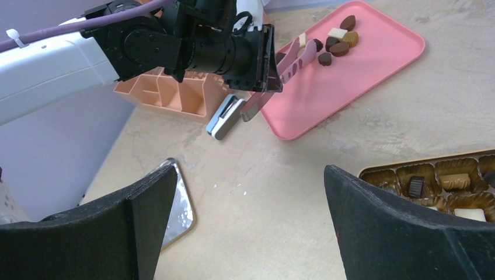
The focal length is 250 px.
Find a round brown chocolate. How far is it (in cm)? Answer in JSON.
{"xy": [339, 49], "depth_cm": 49.2}
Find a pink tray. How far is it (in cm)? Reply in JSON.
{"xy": [324, 87], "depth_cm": 48.6}
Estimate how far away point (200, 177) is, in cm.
53.3
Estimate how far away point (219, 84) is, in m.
0.560
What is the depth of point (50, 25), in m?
0.610
